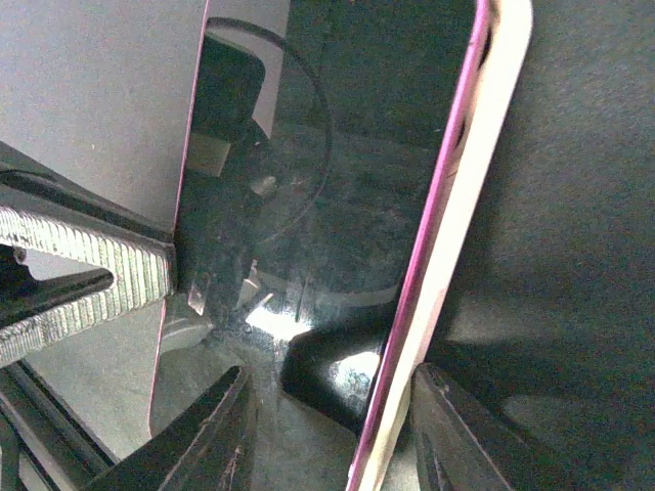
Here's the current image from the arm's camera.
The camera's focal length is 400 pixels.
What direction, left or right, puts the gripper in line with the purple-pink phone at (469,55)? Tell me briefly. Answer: Right, that's it.
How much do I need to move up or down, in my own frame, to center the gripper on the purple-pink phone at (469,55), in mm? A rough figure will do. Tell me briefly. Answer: 71 millimeters up in the tool frame.
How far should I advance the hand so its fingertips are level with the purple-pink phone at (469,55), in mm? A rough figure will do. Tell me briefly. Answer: That'd be 10 millimeters.
